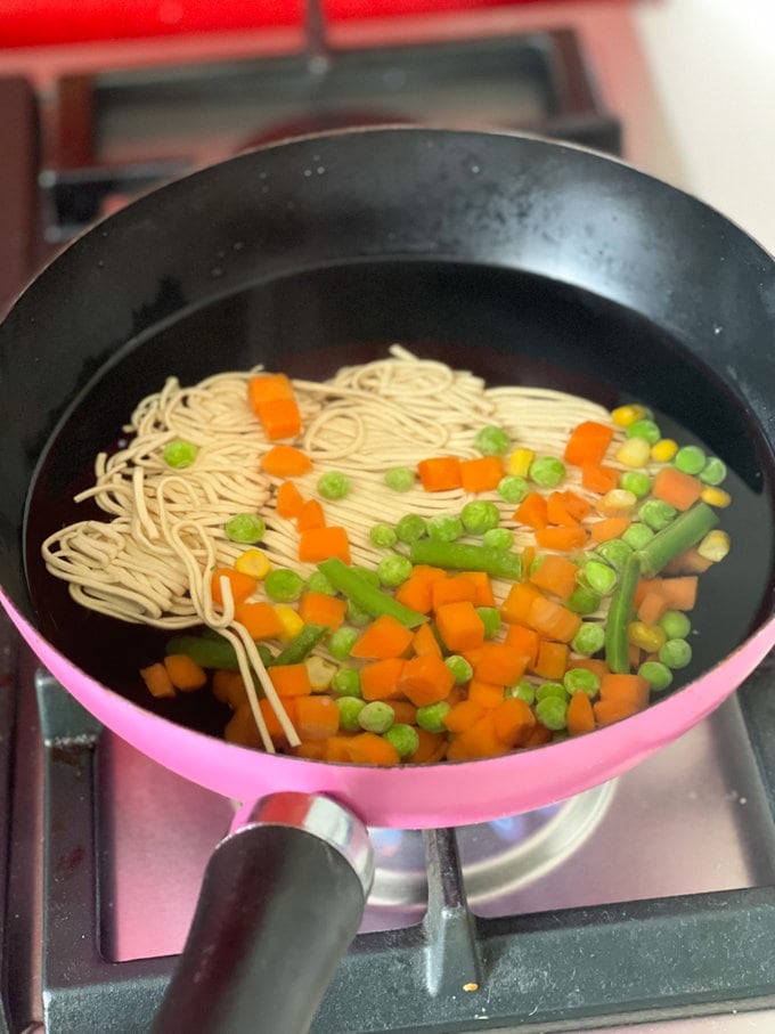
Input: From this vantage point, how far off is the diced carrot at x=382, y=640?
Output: 0.451 m
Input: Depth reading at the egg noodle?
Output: 0.499 m
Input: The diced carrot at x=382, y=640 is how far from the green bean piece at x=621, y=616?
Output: 0.063 m
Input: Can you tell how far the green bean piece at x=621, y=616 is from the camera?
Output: 0.456 m
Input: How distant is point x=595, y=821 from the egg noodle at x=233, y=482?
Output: 0.140 m
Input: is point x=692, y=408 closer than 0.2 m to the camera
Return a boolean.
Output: False
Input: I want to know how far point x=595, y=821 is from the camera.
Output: 0.457 m
